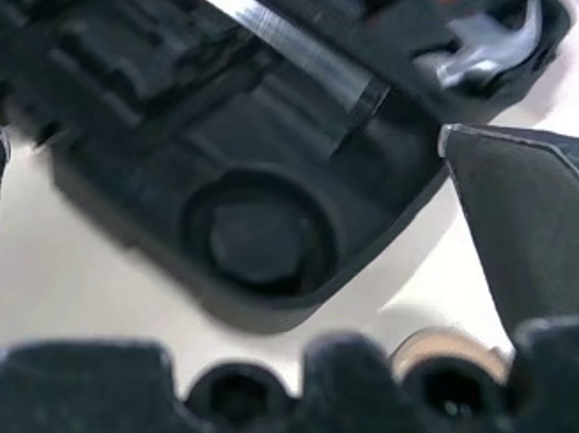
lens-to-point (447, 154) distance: 4.6 in
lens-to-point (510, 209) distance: 3.8 in
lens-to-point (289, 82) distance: 11.5 in
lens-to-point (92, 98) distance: 10.3 in
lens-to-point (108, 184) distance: 9.1 in
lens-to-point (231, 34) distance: 11.8 in
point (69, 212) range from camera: 9.6 in
